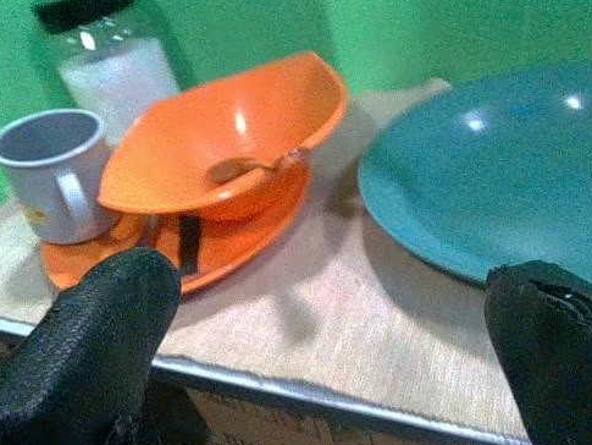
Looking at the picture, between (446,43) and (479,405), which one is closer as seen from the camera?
(479,405)

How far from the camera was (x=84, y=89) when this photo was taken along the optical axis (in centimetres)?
45.9

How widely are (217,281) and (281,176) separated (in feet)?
0.251

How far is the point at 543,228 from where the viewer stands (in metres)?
0.263

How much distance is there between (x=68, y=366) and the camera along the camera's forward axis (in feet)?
0.200

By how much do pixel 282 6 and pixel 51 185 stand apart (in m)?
0.254

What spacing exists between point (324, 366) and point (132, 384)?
0.552 feet

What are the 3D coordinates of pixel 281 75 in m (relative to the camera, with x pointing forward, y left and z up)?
(0.383, 0.011, 0.113)

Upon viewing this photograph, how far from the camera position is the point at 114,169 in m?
0.340

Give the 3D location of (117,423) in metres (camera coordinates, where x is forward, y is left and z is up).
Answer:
(0.073, 0.027, -0.030)

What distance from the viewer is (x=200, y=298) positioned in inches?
11.62

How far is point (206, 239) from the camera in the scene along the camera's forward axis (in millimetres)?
334

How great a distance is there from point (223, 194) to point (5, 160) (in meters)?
0.160

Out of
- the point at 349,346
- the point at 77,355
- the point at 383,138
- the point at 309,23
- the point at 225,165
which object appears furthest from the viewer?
the point at 309,23

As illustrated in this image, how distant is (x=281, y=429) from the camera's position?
0.555 m

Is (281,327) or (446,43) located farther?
(446,43)

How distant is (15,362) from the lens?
6.1cm
